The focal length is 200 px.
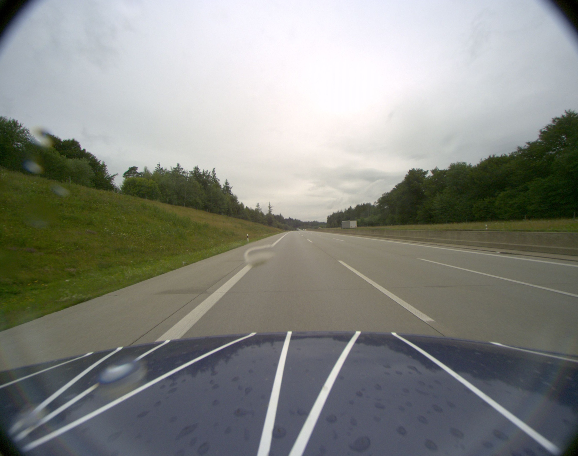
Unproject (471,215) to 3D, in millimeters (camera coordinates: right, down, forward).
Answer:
(47788, -3827, 53318)

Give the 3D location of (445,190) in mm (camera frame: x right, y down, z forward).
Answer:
(45637, -11614, 59620)

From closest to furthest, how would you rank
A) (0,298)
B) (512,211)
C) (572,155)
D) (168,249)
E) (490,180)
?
1. (0,298)
2. (168,249)
3. (572,155)
4. (512,211)
5. (490,180)

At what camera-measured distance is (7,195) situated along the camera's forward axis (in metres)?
13.0

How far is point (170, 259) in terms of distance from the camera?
41.8 ft

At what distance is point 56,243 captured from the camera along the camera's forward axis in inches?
385

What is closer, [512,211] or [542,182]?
[542,182]

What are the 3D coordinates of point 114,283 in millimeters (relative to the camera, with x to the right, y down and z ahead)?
(-5718, 1721, 6589)

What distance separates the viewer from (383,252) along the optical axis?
485 inches

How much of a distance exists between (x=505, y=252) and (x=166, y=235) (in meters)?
23.9

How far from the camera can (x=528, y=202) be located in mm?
39576

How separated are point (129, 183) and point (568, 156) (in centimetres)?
7423

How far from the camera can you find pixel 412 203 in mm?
79377

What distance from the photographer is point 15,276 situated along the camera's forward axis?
6856 mm

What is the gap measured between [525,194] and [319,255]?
179ft

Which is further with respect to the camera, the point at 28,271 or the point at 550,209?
the point at 550,209

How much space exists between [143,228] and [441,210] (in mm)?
71691

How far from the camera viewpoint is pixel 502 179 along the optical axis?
49.6 metres

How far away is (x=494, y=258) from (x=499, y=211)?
53.1m

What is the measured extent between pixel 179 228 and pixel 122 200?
21.1ft

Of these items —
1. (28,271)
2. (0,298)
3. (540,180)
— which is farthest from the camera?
(540,180)

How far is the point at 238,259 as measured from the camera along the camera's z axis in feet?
36.9

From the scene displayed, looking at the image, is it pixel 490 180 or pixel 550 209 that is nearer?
pixel 550 209
